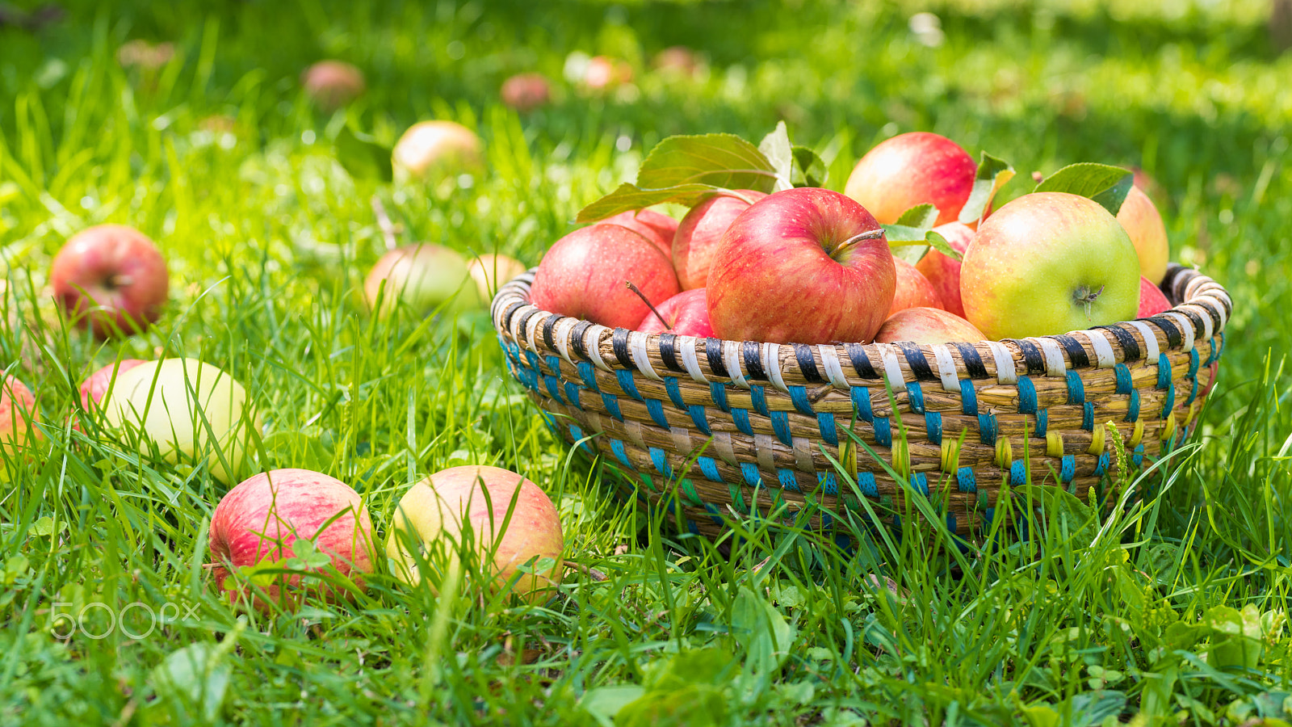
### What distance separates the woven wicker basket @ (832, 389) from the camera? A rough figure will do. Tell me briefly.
21 inches or so.

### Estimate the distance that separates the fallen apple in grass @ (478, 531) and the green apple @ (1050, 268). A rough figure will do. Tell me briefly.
Around 10 inches, point to point.

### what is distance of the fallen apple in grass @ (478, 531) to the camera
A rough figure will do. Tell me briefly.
Estimated at 21 inches.

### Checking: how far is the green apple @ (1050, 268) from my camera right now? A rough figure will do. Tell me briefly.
Somewhere near 23 inches.

